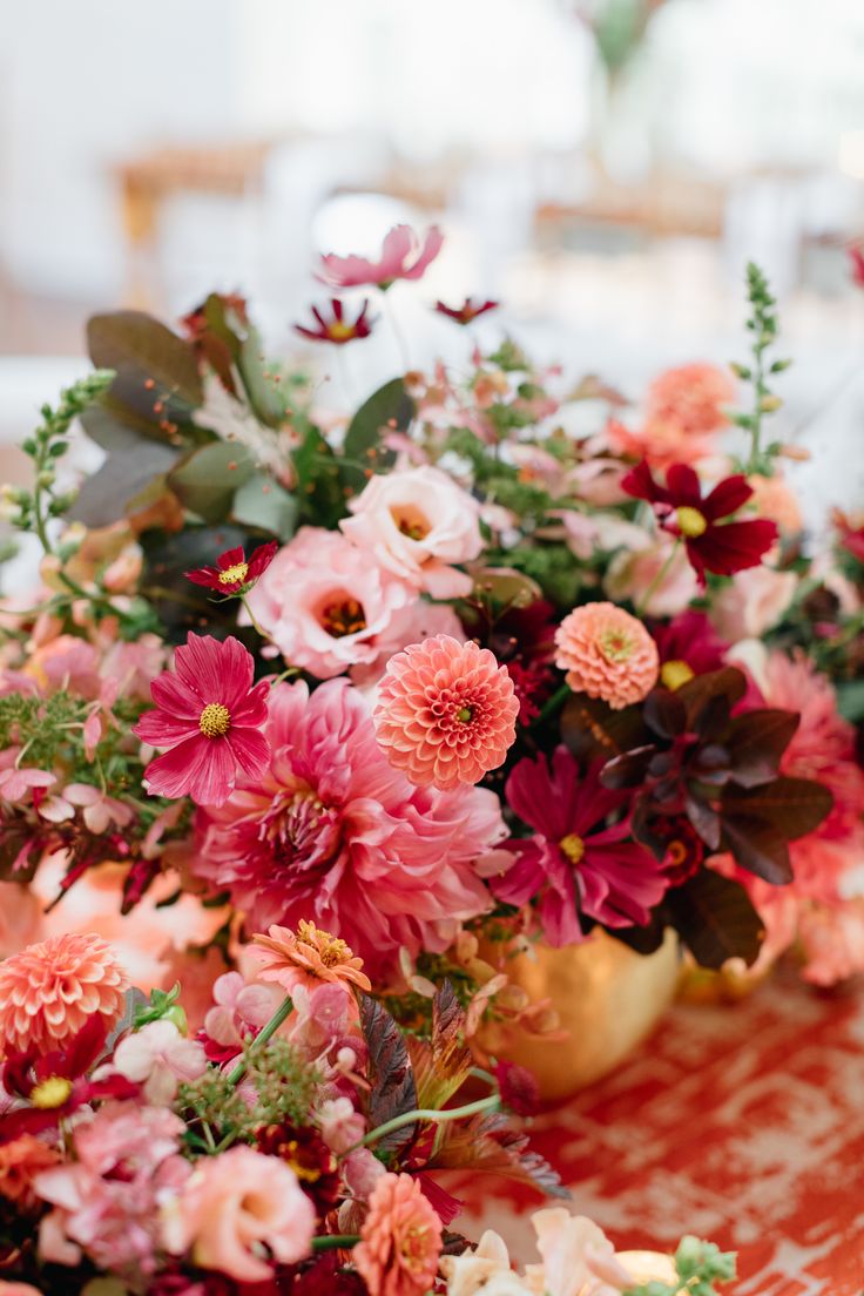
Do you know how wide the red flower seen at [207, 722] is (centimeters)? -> about 6.6 cm
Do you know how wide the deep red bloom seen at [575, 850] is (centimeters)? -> about 8.7 cm
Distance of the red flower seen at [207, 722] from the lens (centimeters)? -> about 70.1 cm
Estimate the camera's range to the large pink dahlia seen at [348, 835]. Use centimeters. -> about 76.7 cm
